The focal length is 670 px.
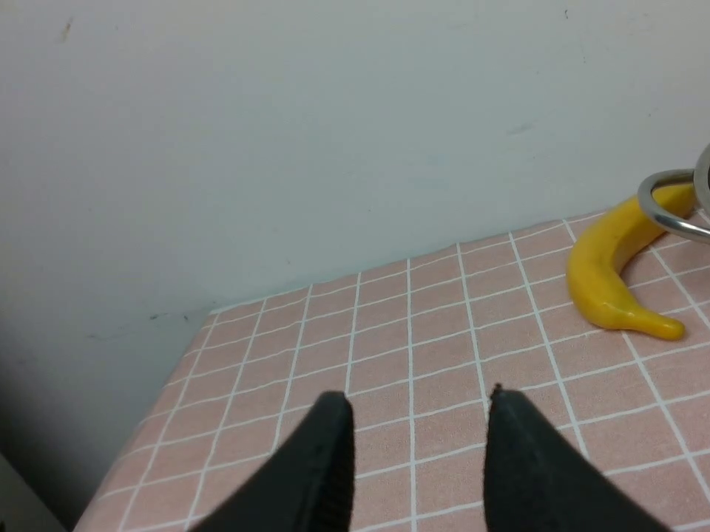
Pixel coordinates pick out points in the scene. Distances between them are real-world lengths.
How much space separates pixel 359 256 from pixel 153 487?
10.02 inches

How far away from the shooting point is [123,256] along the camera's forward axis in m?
0.609

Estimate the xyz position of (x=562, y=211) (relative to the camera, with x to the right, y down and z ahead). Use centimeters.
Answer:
(17.4, -4.6, 54.9)

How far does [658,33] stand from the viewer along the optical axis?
0.474 meters

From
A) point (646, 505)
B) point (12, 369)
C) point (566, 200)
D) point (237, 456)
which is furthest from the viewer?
point (12, 369)

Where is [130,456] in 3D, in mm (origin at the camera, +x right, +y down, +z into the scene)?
(-150, 128, 463)

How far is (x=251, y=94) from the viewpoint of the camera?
0.522 metres

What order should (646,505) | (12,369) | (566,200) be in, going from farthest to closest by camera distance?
1. (12,369)
2. (566,200)
3. (646,505)

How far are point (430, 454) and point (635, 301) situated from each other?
0.509 ft

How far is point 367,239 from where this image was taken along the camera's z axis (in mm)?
580

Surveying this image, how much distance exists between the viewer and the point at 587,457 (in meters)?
0.324

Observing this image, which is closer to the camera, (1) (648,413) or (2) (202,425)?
(1) (648,413)

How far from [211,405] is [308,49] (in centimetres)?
26.7

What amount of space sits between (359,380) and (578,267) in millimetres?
162

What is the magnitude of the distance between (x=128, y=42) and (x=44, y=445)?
0.458 metres

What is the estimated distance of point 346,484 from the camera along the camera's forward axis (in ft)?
0.344

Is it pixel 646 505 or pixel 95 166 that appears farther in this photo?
pixel 95 166

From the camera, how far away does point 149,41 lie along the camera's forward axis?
509mm

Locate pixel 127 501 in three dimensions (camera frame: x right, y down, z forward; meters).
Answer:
(-0.139, 0.144, 0.421)

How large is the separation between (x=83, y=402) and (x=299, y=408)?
363 millimetres

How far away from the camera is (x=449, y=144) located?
1.738ft

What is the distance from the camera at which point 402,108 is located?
1.701ft
